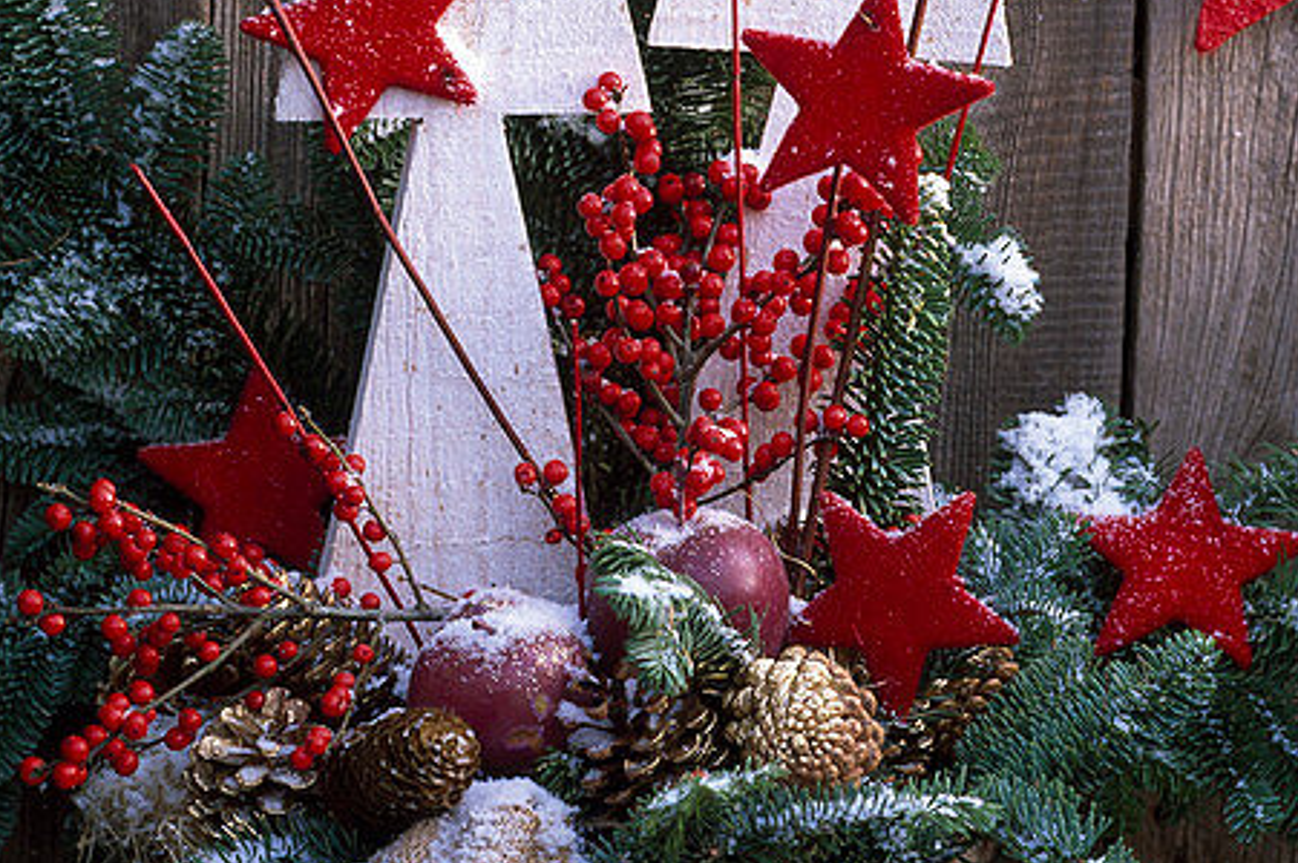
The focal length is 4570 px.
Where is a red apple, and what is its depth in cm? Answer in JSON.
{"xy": [709, 571], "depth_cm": 143.9}
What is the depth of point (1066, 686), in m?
1.474
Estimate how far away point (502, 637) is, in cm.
143.7
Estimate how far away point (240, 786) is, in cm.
143.3
